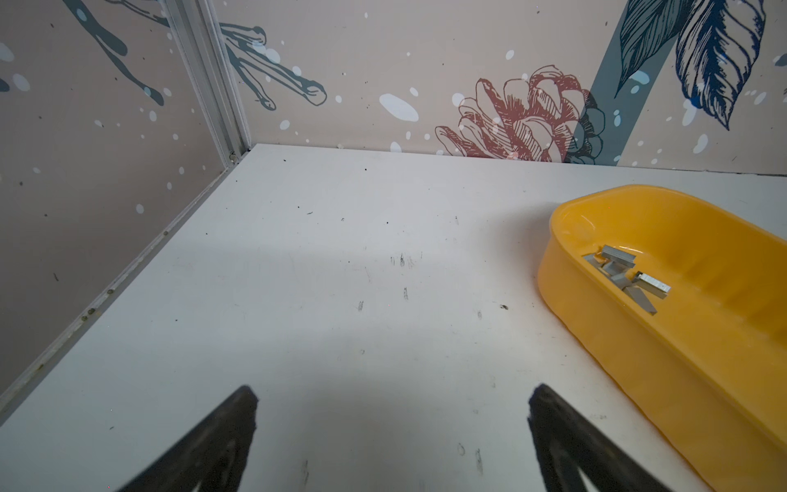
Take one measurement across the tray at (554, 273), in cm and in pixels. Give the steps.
Actual size ≈ 19.0 cm
Edge pixels: (661, 187), (661, 434)
Size in the image = 434 − 187 = 247 px
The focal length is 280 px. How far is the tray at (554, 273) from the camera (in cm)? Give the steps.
Distance = focal length × actual size ÷ size in the image = 280 × 19.0 ÷ 247 = 21.5 cm
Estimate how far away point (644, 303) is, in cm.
23.0
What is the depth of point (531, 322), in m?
0.224
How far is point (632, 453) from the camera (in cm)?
16.3
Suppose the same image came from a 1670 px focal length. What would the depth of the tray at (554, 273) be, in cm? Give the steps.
Distance = focal length × actual size ÷ size in the image = 1670 × 19.0 ÷ 247 = 128.5 cm
